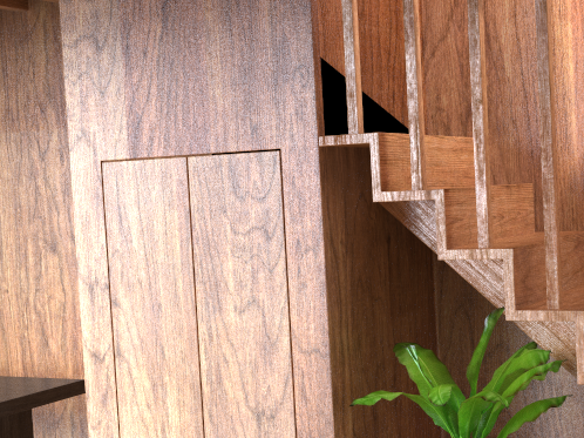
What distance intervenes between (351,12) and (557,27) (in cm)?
89

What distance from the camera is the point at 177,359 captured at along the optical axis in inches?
138

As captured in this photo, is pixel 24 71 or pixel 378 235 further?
pixel 24 71

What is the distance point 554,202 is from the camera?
2854mm

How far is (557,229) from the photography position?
2867 millimetres

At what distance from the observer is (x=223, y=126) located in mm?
3373

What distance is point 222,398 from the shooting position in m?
3.43

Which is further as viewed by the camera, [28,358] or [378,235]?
[28,358]

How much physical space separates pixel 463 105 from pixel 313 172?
0.88m

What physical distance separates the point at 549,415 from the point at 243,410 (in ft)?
3.75

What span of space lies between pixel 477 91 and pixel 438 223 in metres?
0.40

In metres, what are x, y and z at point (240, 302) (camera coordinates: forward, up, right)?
(3.37, -0.27, -0.16)

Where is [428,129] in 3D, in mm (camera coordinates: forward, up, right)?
(3901, 337, 514)

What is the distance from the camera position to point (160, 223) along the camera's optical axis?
139 inches

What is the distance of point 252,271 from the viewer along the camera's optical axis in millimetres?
3346

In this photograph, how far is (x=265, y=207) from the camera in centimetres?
331

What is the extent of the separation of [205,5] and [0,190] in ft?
6.71

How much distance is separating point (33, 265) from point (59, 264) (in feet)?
0.50

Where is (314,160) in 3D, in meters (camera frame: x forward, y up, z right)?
(3.21, 0.18, 0.07)

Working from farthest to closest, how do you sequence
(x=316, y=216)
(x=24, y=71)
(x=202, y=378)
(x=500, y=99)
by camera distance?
(x=24, y=71) → (x=500, y=99) → (x=202, y=378) → (x=316, y=216)

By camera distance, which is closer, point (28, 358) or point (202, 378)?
point (202, 378)

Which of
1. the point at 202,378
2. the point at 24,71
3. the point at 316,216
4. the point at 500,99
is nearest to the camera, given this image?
the point at 316,216

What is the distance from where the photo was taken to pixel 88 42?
3.64m
